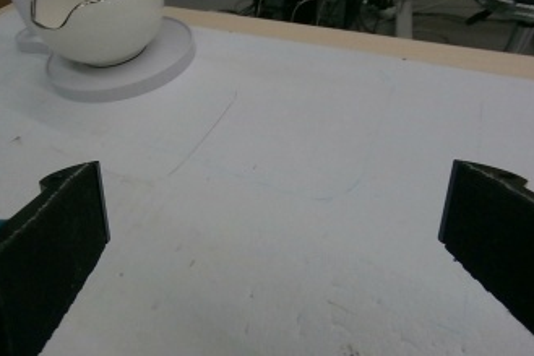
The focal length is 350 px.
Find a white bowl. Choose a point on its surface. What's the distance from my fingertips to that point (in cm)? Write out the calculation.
Where the fingertips would meet: at (263, 181), depth ≈ 11.2 cm
White bowl: at (98, 2), depth ≈ 30.7 cm
Forward = object depth − fingertip depth = 30.7 − 11.2 = 19.5 cm
Right of the fingertips ≈ -12.9 cm
Down from the fingertips ≈ -14.5 cm
Distance = √(forward² + right² + down²) = √(19.5² + (-12.9)² + (-14.5)²) = 27.5 cm
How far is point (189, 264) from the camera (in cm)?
21.9
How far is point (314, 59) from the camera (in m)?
0.365
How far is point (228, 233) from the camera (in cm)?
23.1
